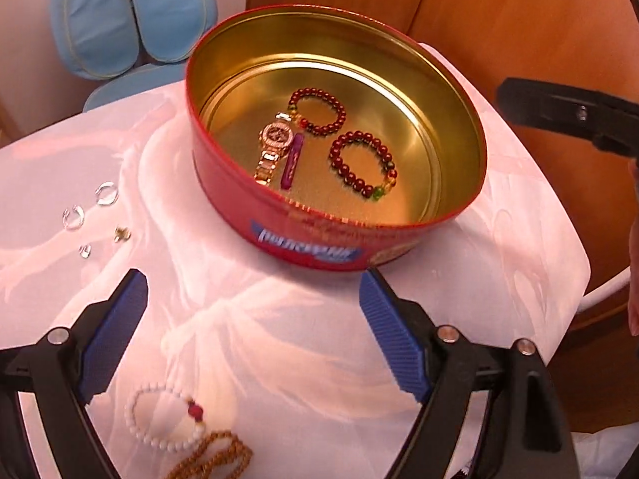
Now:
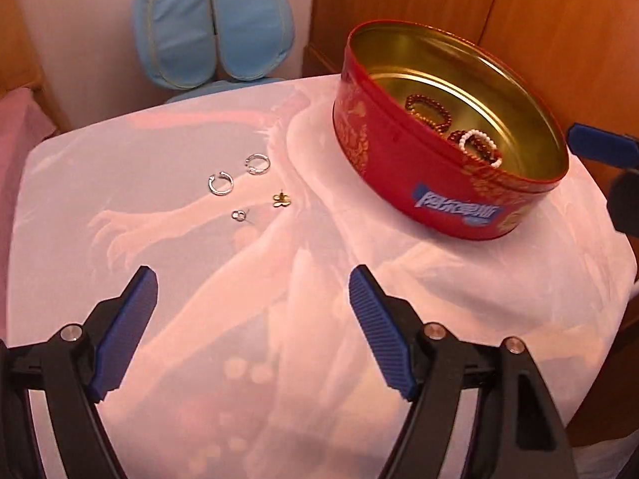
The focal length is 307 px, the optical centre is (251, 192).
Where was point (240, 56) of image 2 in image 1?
[161, 40]
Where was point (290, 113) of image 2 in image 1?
[150, 129]
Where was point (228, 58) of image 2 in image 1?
[148, 43]
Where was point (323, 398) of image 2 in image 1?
[153, 424]
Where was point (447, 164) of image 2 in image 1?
[270, 209]
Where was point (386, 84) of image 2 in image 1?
[267, 80]
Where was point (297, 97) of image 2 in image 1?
[163, 108]
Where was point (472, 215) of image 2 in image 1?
[325, 255]
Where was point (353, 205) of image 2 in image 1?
[194, 236]
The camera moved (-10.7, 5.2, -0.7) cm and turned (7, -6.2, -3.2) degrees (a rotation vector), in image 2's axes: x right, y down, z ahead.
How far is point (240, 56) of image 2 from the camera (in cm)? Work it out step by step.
Same point in image 1: (161, 40)
Lens distortion: too large to triangulate
Estimated depth ~ 81.7 cm
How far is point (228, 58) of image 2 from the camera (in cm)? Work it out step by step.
Same point in image 1: (148, 43)
Lens distortion: too large to triangulate
Estimated depth ~ 82.0 cm
